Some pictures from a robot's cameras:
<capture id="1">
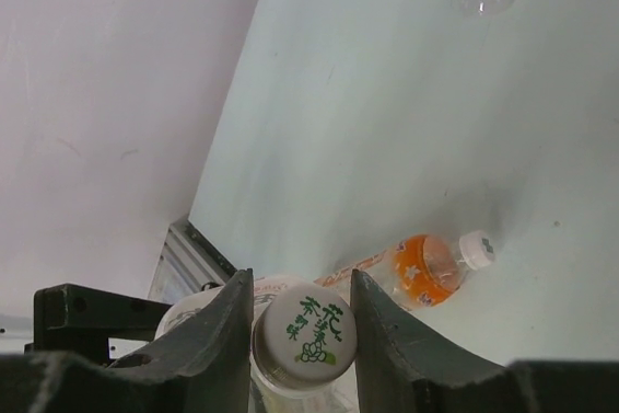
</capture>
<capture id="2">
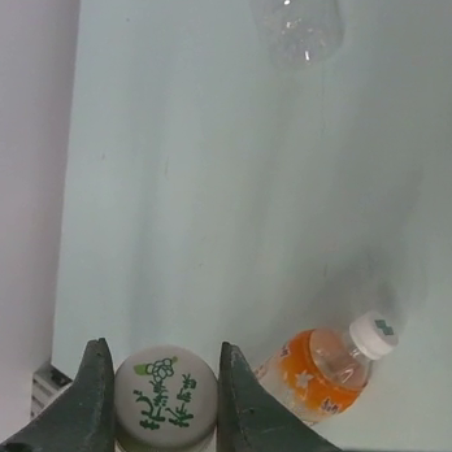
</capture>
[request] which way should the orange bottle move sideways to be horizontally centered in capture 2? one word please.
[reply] Left
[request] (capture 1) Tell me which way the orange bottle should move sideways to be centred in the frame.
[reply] Left
